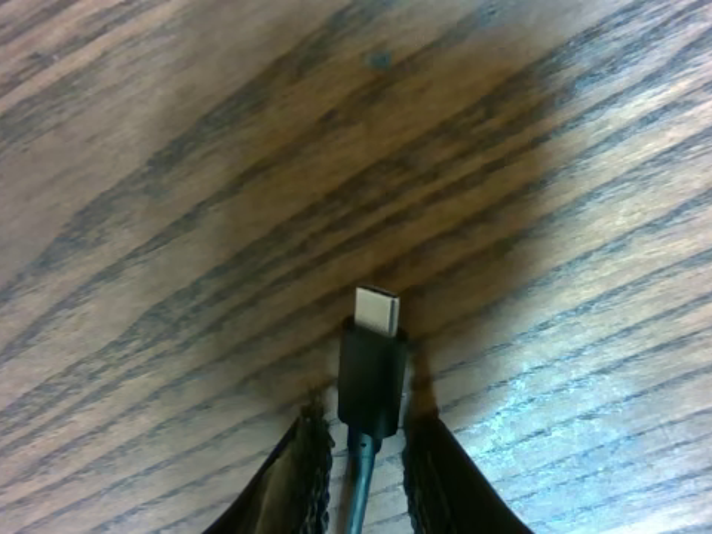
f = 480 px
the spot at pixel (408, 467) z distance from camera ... 0.097 meters
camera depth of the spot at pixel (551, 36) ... 0.068 meters
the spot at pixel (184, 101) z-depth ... 0.078 meters
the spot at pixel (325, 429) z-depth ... 0.090 meters
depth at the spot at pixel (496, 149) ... 0.074 meters
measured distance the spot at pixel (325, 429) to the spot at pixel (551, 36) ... 0.076 meters
